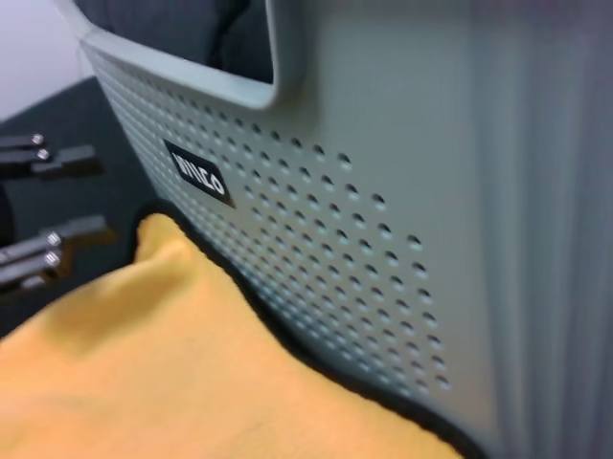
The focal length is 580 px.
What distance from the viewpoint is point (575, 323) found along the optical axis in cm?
14.3

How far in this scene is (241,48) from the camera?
7.24 inches

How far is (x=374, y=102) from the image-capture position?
5.63 inches

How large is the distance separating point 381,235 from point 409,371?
7.0cm

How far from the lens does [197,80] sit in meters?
0.20

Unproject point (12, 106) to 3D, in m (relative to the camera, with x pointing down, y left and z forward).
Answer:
(-0.144, 0.347, 0.677)

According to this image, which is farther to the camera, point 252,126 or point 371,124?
point 252,126

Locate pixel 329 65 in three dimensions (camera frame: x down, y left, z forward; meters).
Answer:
(-0.042, -0.004, 0.146)

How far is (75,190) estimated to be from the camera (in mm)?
515

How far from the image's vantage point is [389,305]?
20.0cm

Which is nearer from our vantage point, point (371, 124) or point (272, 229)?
point (371, 124)

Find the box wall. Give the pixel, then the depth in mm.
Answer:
(383, 191), 163 mm

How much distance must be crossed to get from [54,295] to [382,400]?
26.3cm

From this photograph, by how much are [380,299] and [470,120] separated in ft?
0.30

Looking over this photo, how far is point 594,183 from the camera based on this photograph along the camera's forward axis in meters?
0.12

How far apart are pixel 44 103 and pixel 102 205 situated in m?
0.27

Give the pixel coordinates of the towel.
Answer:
[145,363]

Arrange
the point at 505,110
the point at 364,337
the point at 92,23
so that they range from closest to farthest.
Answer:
1. the point at 505,110
2. the point at 364,337
3. the point at 92,23

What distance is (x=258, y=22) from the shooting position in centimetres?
17.7
